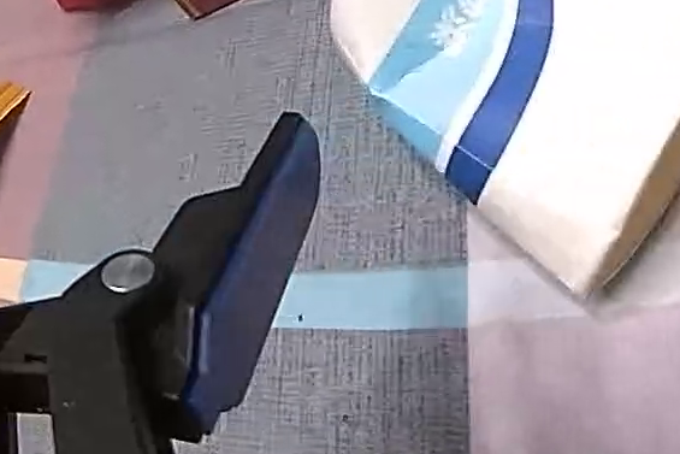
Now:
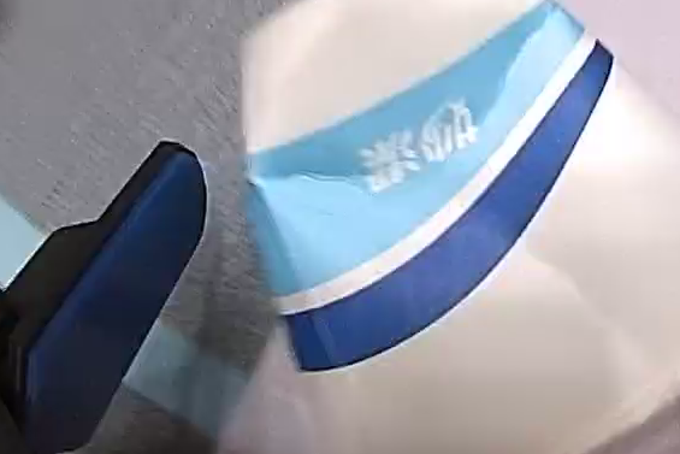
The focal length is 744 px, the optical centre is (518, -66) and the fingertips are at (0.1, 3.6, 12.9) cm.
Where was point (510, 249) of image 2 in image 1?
[549, 29]
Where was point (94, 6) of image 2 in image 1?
[239, 119]
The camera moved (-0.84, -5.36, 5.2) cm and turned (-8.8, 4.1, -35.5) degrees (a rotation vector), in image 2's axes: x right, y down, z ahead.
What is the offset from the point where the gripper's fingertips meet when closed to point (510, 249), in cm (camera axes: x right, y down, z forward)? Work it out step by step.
Match in image 1: (549, 29)
Lens distortion: large, but it mostly cancels out here
Corrected for the turn = (549, 29) rotated by (8.8, -4.1, 35.5) degrees = (473, -94)
Disparity in y = -94 - 249 = -343 px
Pixels from centre = -94 - (-66) = -28 px
Depth = (focal length · move down - pixels from centre · move ahead) / disparity = (744 · (-5.36) - (-28) · 5.2) / (-343) = (-3987.84 - (-145.6)) / (-343) = -3842.24 / (-343) = 11.2 cm
Right of the camera ≈ -0.1 cm
Down from the camera ≈ 5.1 cm
Offset = (right, down, depth) - fingertips = (-0.1, 5.1, 11.2) - (0.1, 3.6, 12.9) = (-0.2, 1.5, -1.7) cm
Between the fingers? yes
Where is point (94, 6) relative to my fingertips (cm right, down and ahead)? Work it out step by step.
Match in image 1: (239, 119)
Lens distortion: large, but it mostly cancels out here
Corrected for the turn = (239, 119) rotated by (8.8, -4.1, 35.5) degrees = (159, -203)
Disparity in y = -203 - 6 = -209 px
Pixels from centre = -203 - (-66) = -137 px
Depth = (focal length · move down - pixels from centre · move ahead) / disparity = (744 · (-5.36) - (-137) · 5.2) / (-209) = (-3987.84 - (-712.4)) / (-209) = -3275.44 / (-209) = 15.7 cm
Right of the camera ≈ -10.2 cm
Down from the camera ≈ 1.7 cm
Offset = (right, down, depth) - fingertips = (-10.2, 1.7, 15.7) - (0.1, 3.6, 12.9) = (-10.3, -1.9, 2.8) cm
Between the fingers? no
